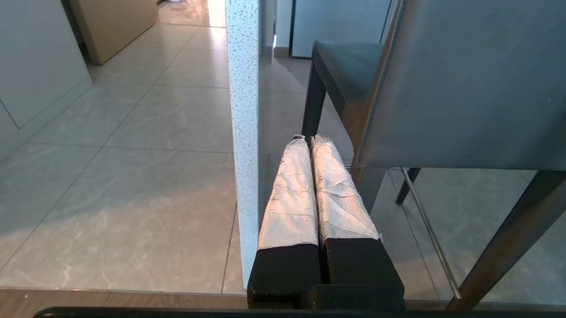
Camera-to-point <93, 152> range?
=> roughly 1212 millimetres
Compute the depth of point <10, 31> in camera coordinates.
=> roughly 1145 millimetres
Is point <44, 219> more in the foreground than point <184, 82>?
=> yes
